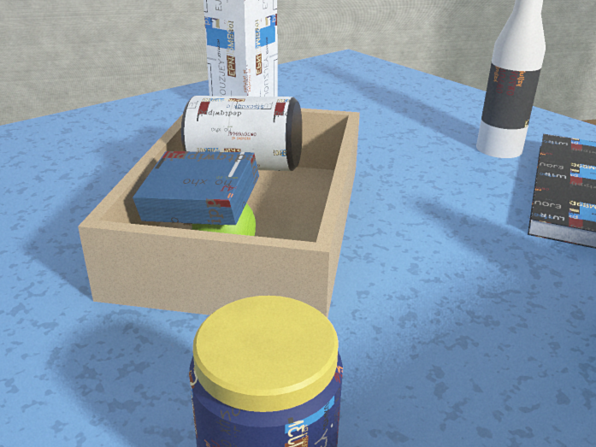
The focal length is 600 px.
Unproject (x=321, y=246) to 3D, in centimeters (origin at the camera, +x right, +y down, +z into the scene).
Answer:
(1.8, 1.8, 45.7)

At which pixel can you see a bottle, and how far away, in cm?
(515,71), 72.2 cm

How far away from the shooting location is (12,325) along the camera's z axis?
0.49 meters

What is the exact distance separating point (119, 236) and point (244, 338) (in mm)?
200

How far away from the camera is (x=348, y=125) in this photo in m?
0.67

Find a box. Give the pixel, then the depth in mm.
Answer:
[197,187], 509 mm

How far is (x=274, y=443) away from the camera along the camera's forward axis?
11.79 inches

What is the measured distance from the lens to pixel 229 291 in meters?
0.49

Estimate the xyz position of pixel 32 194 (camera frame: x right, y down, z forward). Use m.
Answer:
(-0.298, -0.033, 0.677)

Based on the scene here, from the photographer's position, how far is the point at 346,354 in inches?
18.26

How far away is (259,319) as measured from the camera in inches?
13.03

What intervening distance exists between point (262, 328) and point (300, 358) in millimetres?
30

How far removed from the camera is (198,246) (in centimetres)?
46.7

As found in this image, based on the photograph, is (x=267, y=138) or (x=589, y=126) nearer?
(x=267, y=138)

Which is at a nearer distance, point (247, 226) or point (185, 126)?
point (247, 226)

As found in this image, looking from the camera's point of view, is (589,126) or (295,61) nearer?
(589,126)

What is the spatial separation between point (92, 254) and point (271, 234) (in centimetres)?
18.2

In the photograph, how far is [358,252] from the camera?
1.920 feet

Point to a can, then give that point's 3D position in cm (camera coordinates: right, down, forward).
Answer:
(245, 128), at (-5.0, -9.1, 57.6)

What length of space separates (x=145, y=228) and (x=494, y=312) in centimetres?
29.8

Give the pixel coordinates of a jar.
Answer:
(266, 391)
